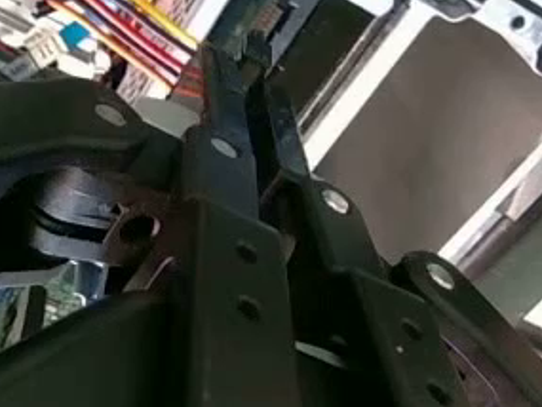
how far between the surface at (x=223, y=48) and the surface at (x=27, y=94) roughly 7.6 centimetres
how far between the surface at (x=54, y=339) and the surface at (x=147, y=394) roughly 1.1 centimetres
how far between the surface at (x=343, y=88) and the surface at (x=149, y=267) roughly 8.9 centimetres
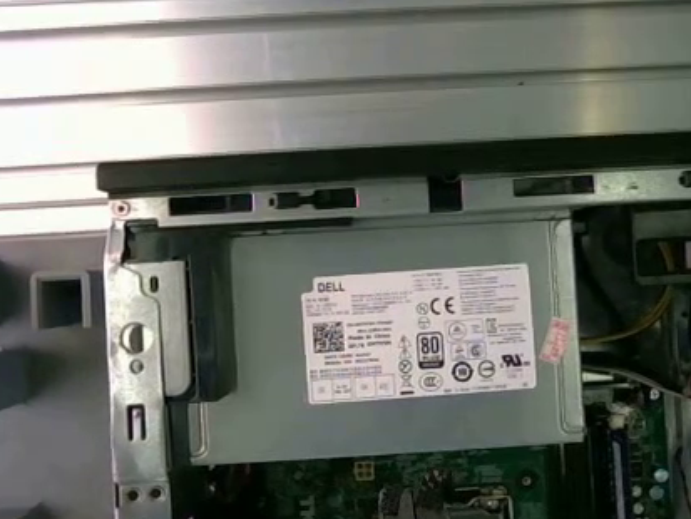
how far between the surface at (x=330, y=499) and the surface at (x=613, y=10) roughly 32.3 centimetres
how far between the surface at (x=591, y=483) and the surface at (x=425, y=359) roughly 18.7 centimetres
how far between the surface at (x=419, y=462) and the surface at (x=332, y=106) roughly 20.6 centimetres
